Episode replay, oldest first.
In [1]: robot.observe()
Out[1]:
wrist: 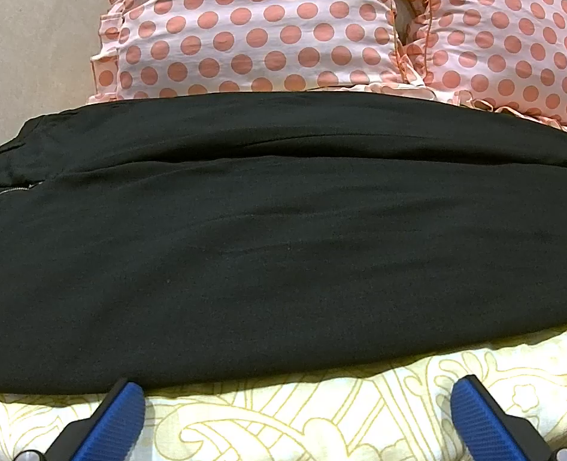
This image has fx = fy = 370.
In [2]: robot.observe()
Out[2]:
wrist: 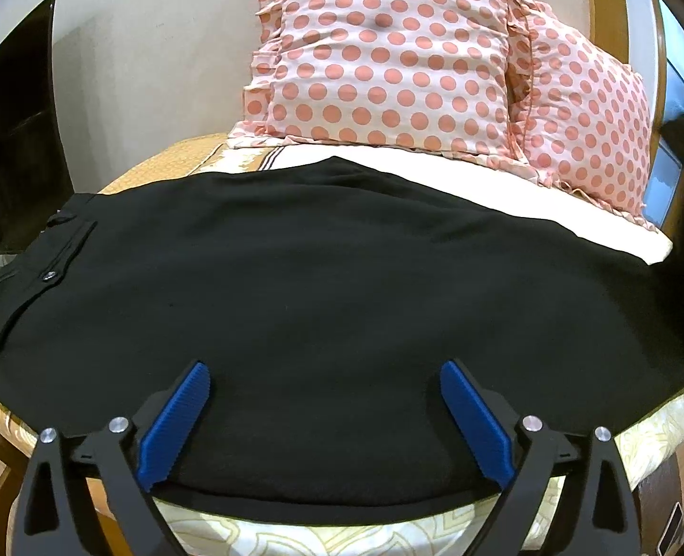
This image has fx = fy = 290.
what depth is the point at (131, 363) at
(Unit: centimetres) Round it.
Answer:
10 centimeters.
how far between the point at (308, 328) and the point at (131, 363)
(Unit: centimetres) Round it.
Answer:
8 centimeters.
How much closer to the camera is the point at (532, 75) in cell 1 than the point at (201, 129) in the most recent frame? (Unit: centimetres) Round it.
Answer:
10 centimeters.
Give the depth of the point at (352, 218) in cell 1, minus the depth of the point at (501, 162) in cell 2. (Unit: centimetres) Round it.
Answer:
-21 centimeters.
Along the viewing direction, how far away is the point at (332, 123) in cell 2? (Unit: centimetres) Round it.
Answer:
40 centimeters.
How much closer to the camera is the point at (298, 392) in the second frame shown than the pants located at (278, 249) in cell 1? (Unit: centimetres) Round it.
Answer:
6 centimeters.
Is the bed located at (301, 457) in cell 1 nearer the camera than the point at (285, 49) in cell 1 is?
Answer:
Yes.
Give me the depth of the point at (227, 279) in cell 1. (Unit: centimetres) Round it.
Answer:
15 centimeters.
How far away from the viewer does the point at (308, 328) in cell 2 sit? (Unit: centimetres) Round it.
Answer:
13 centimeters.
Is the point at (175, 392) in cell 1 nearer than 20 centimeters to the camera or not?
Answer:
Yes.
